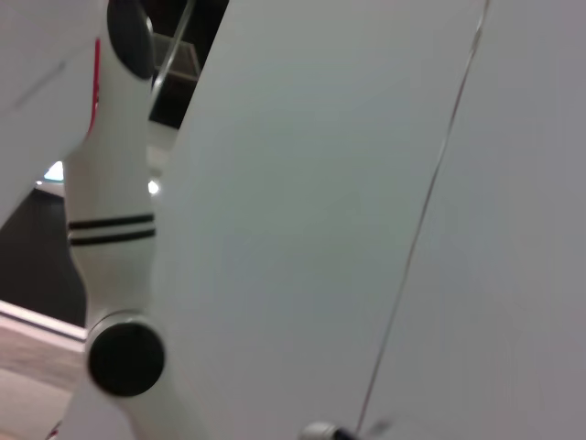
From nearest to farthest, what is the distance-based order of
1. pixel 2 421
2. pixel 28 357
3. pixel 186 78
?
pixel 2 421 < pixel 186 78 < pixel 28 357

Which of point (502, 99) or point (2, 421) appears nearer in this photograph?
point (502, 99)

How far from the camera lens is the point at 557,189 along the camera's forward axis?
2.619 feet

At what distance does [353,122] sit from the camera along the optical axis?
2.767 ft

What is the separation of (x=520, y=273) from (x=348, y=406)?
305 millimetres

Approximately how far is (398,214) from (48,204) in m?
5.359

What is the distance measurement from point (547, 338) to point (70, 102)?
0.685 m

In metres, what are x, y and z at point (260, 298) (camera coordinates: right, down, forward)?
(-0.055, 0.108, 0.786)

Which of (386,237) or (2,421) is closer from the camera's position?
(386,237)

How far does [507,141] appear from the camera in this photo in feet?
2.707

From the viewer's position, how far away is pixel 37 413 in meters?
4.057

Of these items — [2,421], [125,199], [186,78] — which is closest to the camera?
[125,199]

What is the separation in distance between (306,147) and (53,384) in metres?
4.575

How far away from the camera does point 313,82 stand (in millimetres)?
856

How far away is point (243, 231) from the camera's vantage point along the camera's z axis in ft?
2.637

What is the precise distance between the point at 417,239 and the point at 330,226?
0.418 feet

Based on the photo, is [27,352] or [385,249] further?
[27,352]

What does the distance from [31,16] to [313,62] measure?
2.091 ft

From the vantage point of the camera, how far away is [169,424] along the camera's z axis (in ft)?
1.445

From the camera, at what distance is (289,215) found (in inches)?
31.91

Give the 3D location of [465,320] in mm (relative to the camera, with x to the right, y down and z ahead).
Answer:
(233, 138, 783)

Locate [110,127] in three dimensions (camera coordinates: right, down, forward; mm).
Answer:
(-136, -67, 400)

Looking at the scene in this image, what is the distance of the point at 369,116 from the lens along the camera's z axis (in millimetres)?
846
